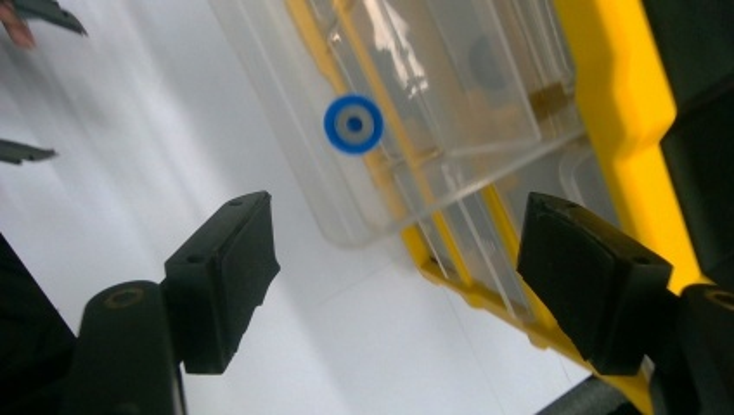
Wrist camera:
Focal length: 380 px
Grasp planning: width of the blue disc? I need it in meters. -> Looks like 0.028 m.
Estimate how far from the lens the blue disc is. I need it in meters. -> It's about 0.178 m away.
